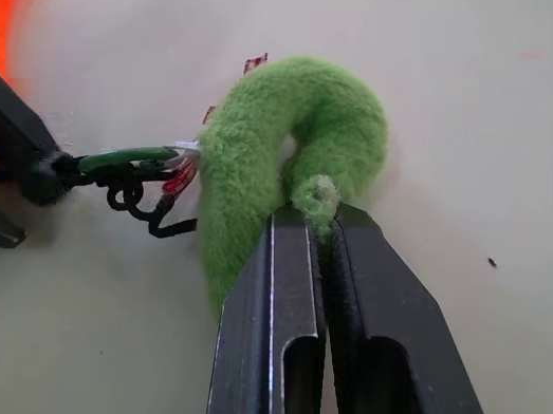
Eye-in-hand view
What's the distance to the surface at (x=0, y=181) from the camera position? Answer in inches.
Looks like 4.9 in.

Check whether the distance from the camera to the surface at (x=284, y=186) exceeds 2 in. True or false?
true

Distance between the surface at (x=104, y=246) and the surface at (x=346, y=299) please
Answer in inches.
Roughly 3.0 in.

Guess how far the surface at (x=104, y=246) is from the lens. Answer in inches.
4.5 in from the camera.

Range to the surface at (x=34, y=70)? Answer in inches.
Approximately 5.6 in.

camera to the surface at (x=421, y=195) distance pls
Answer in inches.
About 4.6 in from the camera.

